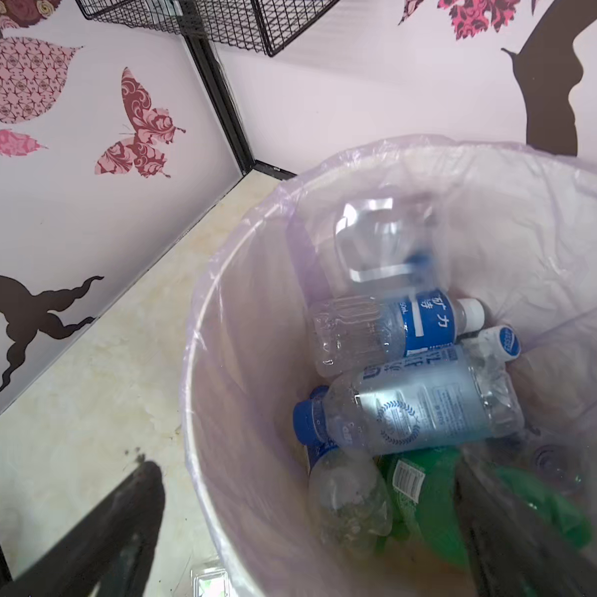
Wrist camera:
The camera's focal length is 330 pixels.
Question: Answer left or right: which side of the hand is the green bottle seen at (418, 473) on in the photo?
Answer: right

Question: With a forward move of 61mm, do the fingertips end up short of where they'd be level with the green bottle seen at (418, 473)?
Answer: yes

